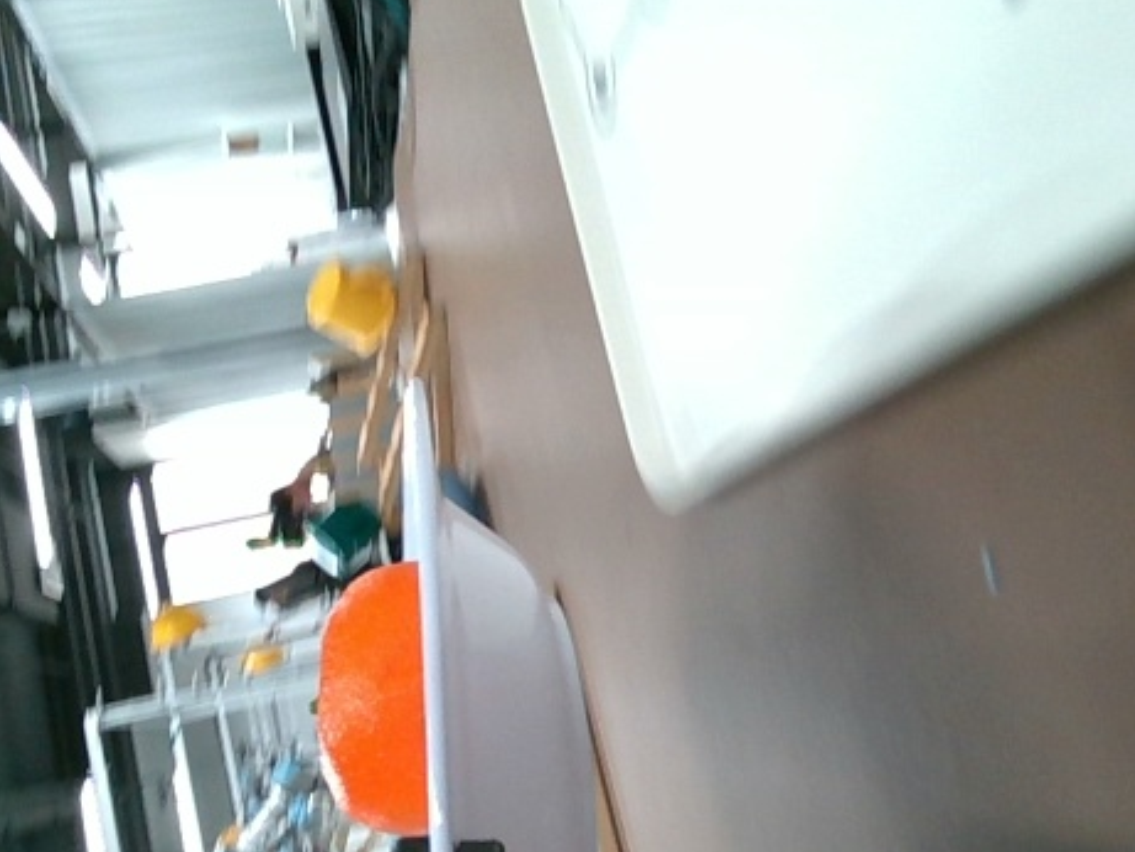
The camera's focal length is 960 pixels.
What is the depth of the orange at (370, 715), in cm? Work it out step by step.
True size ≈ 5.7 cm
Opposite edges: (366, 573), (374, 826)
Apparent size = sqrt((374 - 366)^2 + (826 - 573)^2) = 253 px
Distance = focal length * true size / apparent size = 960 * 5.7 / 253 = 21.6 cm
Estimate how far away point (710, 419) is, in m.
0.335
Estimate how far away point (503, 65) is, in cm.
52.8
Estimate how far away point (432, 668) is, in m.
0.157
